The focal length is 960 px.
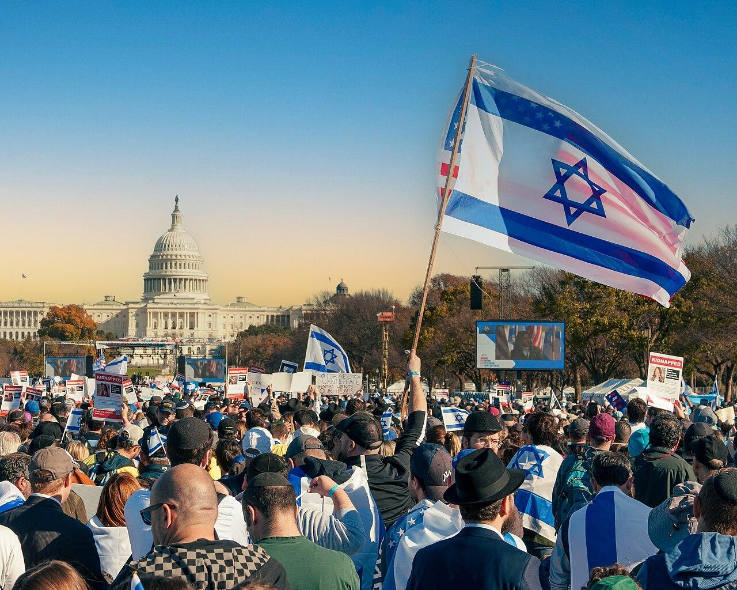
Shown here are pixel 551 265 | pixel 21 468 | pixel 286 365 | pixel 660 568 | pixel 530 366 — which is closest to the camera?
pixel 660 568

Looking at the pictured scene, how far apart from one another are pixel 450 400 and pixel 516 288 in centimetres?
3847

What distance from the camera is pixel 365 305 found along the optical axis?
72688 millimetres

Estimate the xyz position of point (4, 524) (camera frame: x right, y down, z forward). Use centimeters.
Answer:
(-185, 117, 488)

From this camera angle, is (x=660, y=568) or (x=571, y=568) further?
(x=571, y=568)

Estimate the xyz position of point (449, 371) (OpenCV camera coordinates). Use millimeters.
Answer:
(5072, 4783, 60219)

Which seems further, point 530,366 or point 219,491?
point 530,366

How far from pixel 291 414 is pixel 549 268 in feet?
144

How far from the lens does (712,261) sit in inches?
1551

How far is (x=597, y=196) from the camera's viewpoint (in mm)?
9383

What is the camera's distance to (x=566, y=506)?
19.2ft

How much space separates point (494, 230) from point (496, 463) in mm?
5767

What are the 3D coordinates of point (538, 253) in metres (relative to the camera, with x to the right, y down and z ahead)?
(1.66, -0.41, 9.38)

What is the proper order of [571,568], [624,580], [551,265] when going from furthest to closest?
[551,265]
[571,568]
[624,580]

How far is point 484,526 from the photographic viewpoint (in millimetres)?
3787

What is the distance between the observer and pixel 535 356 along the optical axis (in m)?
34.9

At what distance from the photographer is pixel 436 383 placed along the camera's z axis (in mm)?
72500

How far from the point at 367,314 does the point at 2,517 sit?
6649 cm

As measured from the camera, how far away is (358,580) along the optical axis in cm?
423

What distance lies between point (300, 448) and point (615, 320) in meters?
36.3

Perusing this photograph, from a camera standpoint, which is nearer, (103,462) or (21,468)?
(21,468)

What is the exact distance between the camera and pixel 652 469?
6906mm

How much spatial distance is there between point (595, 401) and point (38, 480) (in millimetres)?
9993
